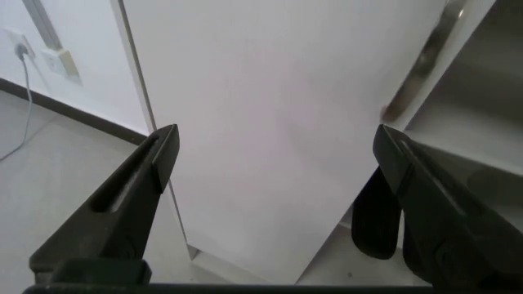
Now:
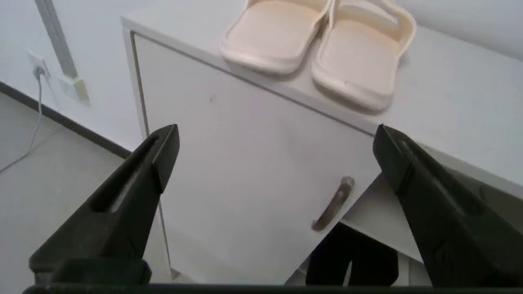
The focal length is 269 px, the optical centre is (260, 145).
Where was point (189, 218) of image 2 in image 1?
[201, 159]
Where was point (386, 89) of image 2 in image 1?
out of view
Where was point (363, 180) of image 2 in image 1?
out of view
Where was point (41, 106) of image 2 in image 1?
[30, 93]
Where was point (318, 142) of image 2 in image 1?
out of view
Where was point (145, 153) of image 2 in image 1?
on the gripper
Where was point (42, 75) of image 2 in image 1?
[25, 54]
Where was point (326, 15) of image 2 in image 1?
out of view
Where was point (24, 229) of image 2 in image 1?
[24, 222]
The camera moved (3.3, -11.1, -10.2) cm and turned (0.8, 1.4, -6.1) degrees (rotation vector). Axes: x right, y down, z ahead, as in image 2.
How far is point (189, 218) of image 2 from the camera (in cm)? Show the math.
Same point in image 1: (201, 159)
Lens distortion: small
With the camera's turn undone = (201, 159) rotated by (-0.8, -1.4, 6.1) degrees = (193, 156)
Shift in y = 156 - 218 = -62 px
Pixels from centre = 156 - 145 = 11 px
Depth = (focal length × move down - pixels from centre × move ahead) / shift = (269 × (-11.1) - 11 × (-10.2)) / (-62) = (-2985.9 - (-112.2)) / (-62) = -2873.7 / (-62) = 46.3 cm
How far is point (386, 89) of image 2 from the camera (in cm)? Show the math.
Same point in image 1: out of view, so can't triangulate
Estimated depth ≈ 21.2 cm
